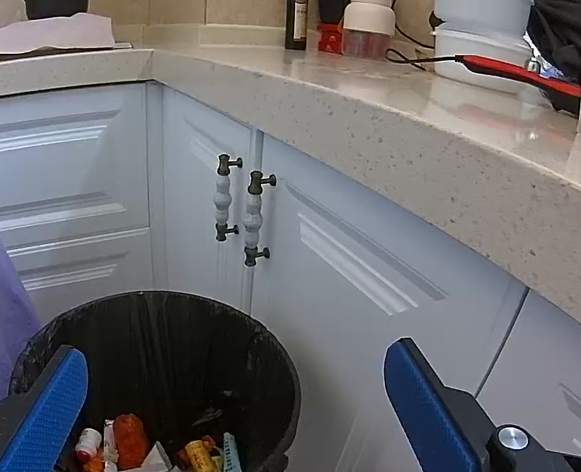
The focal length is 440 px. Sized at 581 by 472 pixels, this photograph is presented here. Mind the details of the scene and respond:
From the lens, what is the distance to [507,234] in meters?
0.21

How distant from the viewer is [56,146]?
0.71 metres

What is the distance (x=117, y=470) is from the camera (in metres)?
0.41

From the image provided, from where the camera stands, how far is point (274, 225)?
1.634ft

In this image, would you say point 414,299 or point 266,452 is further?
point 266,452

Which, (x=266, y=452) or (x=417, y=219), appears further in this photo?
(x=266, y=452)

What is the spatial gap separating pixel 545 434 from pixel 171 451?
41.0cm

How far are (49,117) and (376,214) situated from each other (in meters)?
0.64

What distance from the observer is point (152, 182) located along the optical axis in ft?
2.80

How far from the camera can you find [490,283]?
0.853 ft

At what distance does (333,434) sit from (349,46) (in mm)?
727

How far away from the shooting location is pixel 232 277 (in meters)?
0.62

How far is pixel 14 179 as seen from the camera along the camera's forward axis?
0.69 metres

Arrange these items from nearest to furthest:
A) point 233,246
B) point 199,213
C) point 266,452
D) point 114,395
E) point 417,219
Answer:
point 417,219 < point 266,452 < point 114,395 < point 233,246 < point 199,213

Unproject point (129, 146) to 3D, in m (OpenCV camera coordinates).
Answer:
(-0.310, -0.177, 0.793)

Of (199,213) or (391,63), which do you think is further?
(391,63)

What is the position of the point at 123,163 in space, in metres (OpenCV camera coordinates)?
(-0.326, -0.144, 0.803)

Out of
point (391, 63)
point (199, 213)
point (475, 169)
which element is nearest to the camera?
point (475, 169)

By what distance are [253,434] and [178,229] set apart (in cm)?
47.7

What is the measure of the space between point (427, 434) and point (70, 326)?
0.42m

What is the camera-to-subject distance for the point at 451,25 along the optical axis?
0.61 metres

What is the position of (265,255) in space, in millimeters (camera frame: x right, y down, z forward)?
(-30, 23, 516)

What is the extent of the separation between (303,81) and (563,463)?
0.34 m
